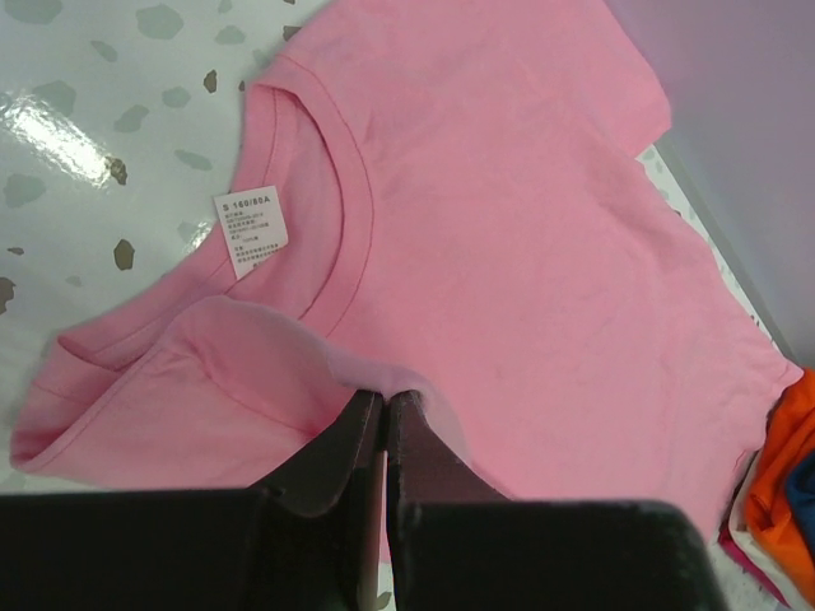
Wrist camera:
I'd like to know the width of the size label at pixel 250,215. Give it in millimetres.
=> 30 millimetres.
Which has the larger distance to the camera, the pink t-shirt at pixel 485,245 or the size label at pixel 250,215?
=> The pink t-shirt.
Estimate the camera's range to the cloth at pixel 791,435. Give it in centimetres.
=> 56.4 centimetres.
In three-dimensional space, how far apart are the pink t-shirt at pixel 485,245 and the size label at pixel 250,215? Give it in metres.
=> 0.153 metres.
